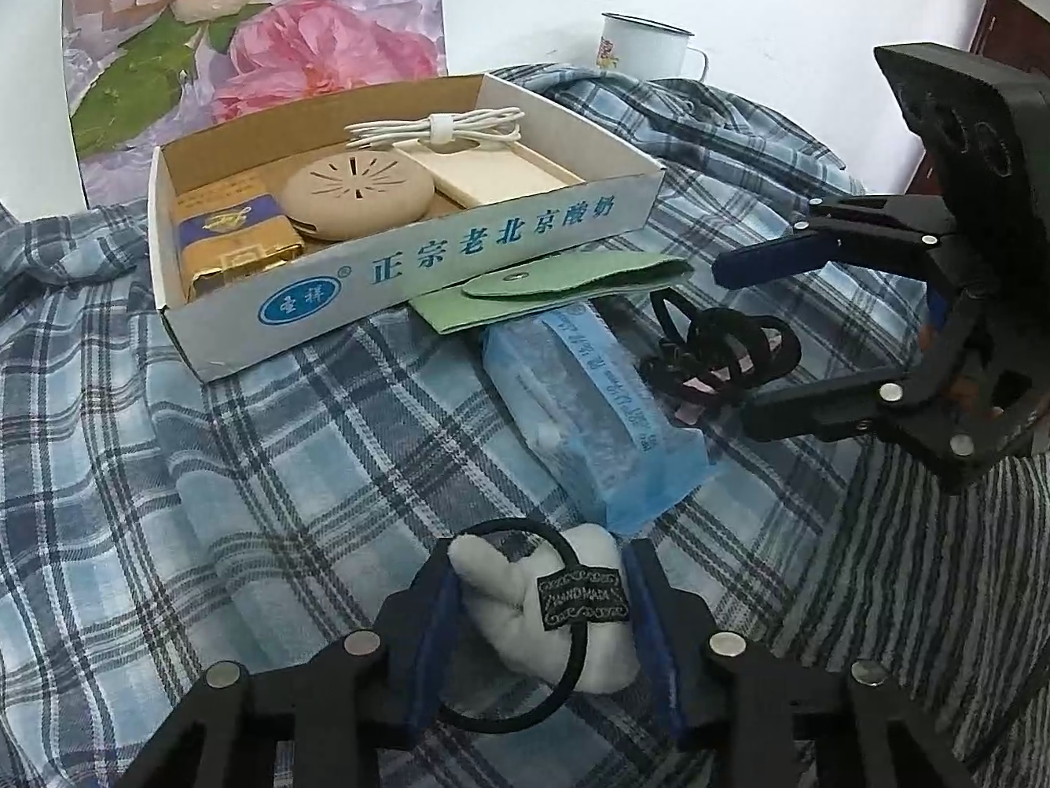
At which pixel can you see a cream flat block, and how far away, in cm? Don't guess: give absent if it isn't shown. <498, 172>, 26 centimetres
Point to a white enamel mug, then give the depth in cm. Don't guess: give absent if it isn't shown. <644, 46>, 39 centimetres
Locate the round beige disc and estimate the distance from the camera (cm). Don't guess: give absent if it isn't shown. <361, 200>, 20 centimetres
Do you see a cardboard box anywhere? Yes
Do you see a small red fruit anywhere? No
